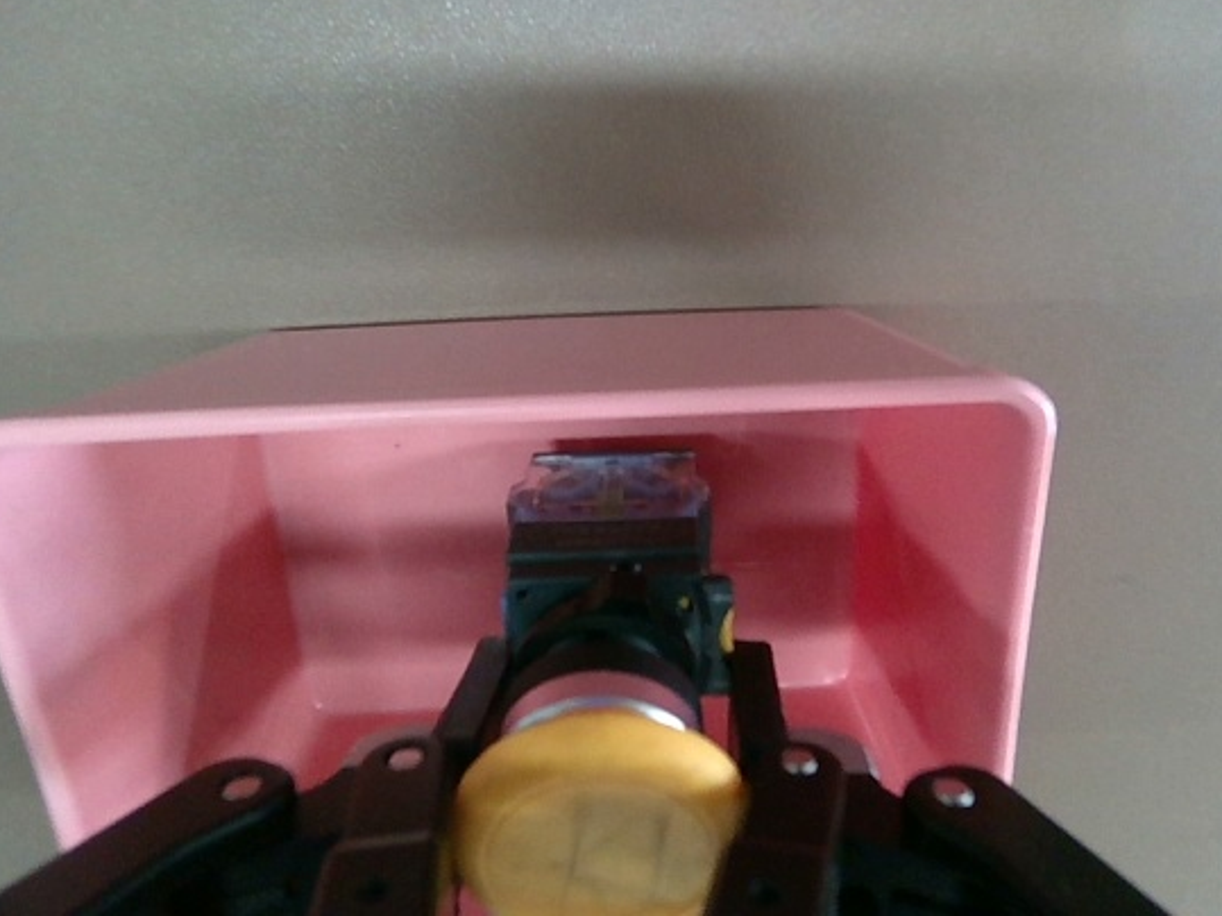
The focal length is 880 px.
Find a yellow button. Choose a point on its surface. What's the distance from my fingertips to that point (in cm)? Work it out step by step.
Where the fingertips would meet: at (630, 694), depth ≈ 16.4 cm
Yellow button: at (604, 812), depth ≈ 10.3 cm
Forward = object depth - fingertip depth = 10.3 - 16.4 = -6.1 cm
Right of the fingertips ≈ 0.1 cm
Down from the fingertips ≈ -0.8 cm
Distance = √(forward² + right² + down²) = √((-6.1)² + 0.1² + (-0.8)²) = 6.2 cm
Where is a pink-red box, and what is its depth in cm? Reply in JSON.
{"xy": [236, 554], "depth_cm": 17.2}
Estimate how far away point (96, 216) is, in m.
0.17
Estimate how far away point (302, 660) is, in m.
0.20
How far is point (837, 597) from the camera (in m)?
0.21
